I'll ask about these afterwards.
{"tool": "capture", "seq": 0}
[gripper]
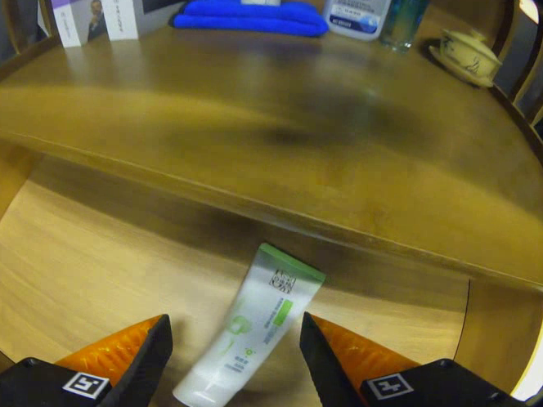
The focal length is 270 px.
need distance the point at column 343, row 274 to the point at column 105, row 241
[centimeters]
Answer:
about 19.8 cm
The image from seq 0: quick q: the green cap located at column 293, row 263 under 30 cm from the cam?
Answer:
yep
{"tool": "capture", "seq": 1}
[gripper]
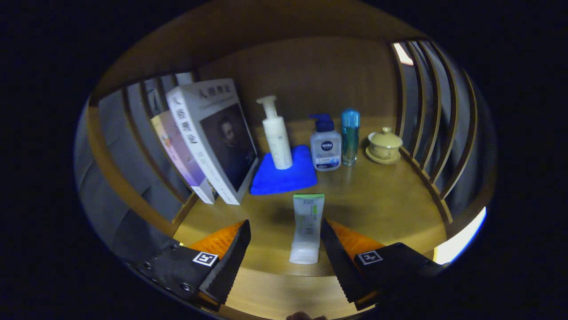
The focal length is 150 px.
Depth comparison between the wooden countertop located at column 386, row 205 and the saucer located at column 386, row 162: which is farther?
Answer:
the saucer
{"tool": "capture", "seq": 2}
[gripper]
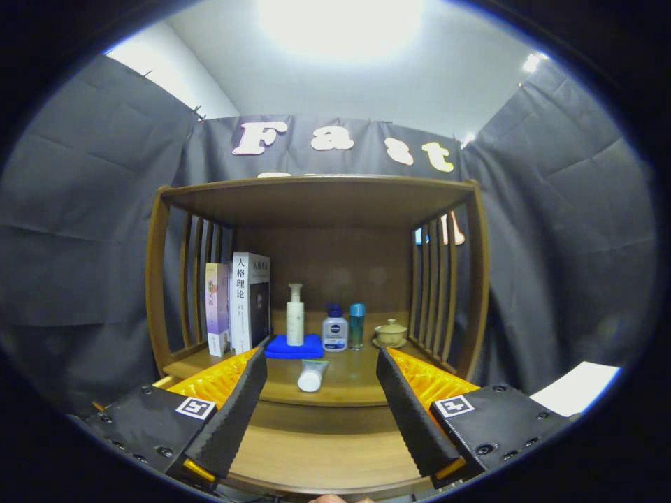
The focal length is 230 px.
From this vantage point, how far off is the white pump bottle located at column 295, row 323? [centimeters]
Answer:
about 53.3 cm
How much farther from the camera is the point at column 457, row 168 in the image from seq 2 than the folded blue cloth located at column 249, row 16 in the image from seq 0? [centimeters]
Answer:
114.1 cm
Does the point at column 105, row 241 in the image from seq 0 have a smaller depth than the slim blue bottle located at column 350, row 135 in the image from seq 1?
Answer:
yep
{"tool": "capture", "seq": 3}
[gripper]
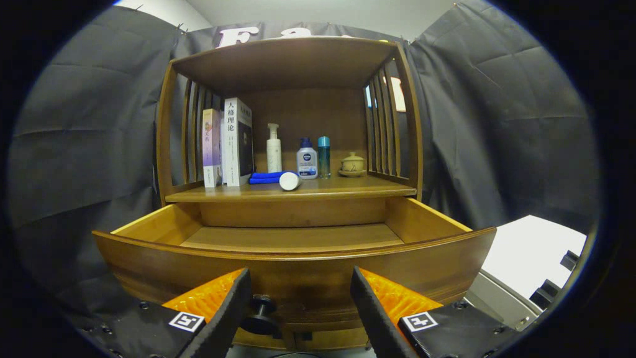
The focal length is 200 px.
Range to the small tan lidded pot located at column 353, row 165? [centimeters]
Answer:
about 62.3 cm
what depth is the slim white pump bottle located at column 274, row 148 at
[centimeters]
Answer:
about 60.5 cm
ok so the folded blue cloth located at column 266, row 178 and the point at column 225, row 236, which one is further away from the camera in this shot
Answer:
the folded blue cloth located at column 266, row 178
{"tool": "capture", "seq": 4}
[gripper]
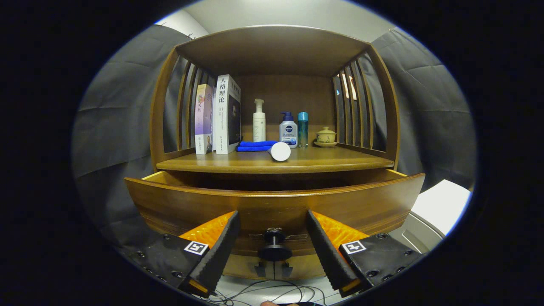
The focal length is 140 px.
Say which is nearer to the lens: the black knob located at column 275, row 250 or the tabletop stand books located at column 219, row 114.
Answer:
the black knob
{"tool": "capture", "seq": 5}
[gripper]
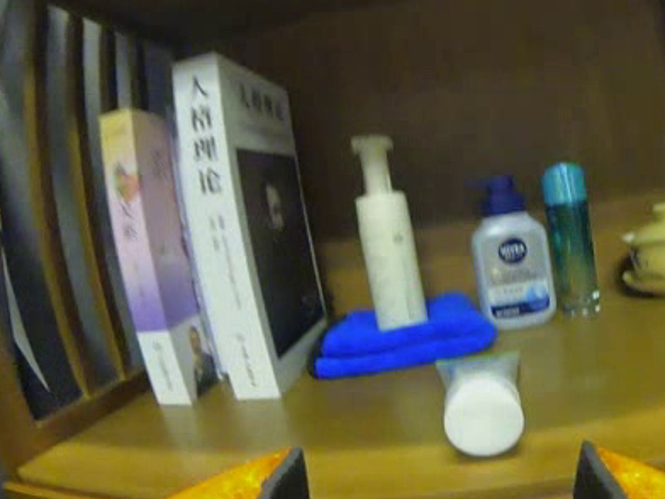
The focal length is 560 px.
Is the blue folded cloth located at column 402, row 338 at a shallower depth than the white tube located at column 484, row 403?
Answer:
nope
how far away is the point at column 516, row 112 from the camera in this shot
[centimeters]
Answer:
about 52.3 cm
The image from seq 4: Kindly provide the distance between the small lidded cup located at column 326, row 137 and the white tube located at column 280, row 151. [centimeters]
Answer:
about 28.0 cm
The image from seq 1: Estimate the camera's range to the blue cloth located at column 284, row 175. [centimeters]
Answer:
about 30.2 cm
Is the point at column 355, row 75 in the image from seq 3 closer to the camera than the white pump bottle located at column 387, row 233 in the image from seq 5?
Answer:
nope
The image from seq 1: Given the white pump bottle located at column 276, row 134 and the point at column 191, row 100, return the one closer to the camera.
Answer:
the point at column 191, row 100
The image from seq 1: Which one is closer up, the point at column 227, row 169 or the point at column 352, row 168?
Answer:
the point at column 227, row 169
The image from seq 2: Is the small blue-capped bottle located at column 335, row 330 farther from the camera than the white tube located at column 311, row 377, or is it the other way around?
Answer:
the small blue-capped bottle
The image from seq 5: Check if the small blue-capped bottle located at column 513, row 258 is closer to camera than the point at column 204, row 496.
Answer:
nope
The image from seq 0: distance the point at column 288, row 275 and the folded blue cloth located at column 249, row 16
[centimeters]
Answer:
about 24.9 cm
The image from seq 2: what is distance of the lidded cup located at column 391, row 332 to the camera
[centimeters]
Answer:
about 52.3 cm
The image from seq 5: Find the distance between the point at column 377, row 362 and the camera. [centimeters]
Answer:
about 39.5 cm
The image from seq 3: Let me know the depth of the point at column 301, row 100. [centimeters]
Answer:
about 70.1 cm
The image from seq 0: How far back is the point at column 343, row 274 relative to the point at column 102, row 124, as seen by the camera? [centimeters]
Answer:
about 9.3 cm
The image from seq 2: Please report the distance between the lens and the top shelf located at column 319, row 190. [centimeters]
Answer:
about 36.2 cm
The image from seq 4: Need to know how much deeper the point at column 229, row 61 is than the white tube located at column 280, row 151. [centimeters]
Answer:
about 10.1 cm
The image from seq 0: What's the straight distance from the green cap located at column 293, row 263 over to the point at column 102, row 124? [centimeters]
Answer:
about 16.1 cm
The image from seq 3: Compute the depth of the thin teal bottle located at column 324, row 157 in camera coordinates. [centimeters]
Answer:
about 62.5 cm
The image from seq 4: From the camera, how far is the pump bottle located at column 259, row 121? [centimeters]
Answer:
about 45.8 cm
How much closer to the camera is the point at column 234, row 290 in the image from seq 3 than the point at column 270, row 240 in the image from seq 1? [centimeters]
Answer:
10.4 cm
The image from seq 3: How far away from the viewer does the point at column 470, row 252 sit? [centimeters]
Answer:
about 15.8 cm
